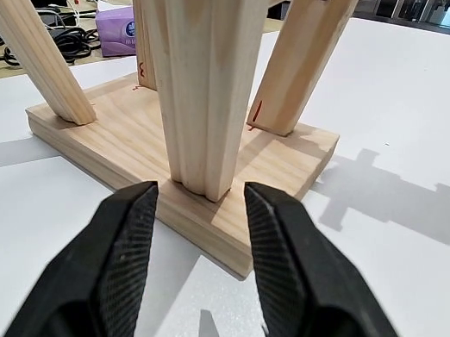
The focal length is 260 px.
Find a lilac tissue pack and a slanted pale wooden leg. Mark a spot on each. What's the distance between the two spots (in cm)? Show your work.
Lilac tissue pack: pixel (123, 30), depth ≈ 45.1 cm
Slanted pale wooden leg: pixel (297, 54), depth ≈ 18.5 cm
Offset in the image plane ≈ 26.6 cm
Depth offset = 45.1 − 18.5 = 26.6 cm
Total distance = √(offset in the image plane² + depth offset²) = √(26.6² + 26.6²) = 37.6 cm
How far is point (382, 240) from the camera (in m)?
0.166
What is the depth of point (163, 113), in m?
0.128
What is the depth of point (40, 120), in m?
0.218
